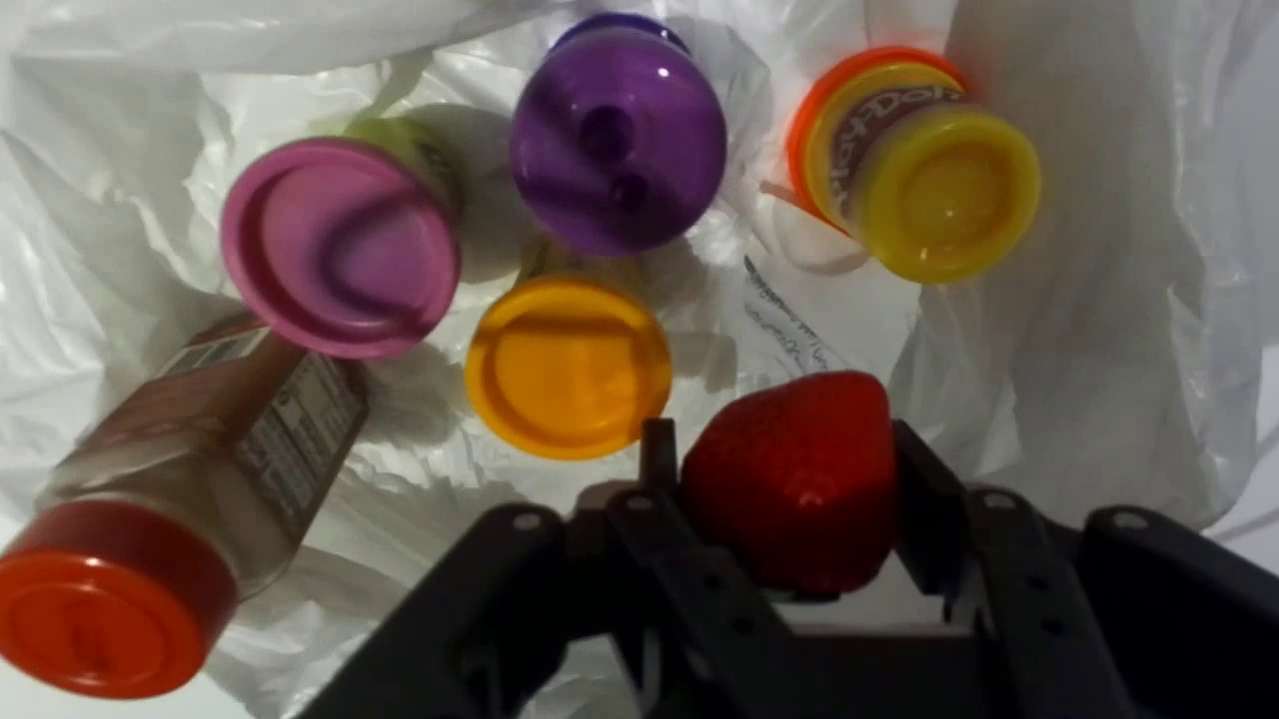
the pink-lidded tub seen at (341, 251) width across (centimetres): 5.1
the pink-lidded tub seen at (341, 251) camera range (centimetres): 16.5
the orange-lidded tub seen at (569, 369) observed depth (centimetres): 18.0
